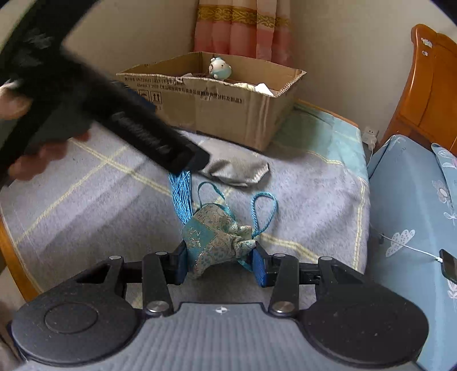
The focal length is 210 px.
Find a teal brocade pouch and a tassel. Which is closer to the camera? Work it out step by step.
Teal brocade pouch: at (214, 237), depth ≈ 12.2 cm
Tassel: at (180, 197), depth ≈ 19.9 cm
Compare the depths: 12.2 < 19.9
Closer to the camera: teal brocade pouch
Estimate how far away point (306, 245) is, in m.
0.172
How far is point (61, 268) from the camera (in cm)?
13.8
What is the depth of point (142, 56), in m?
0.491
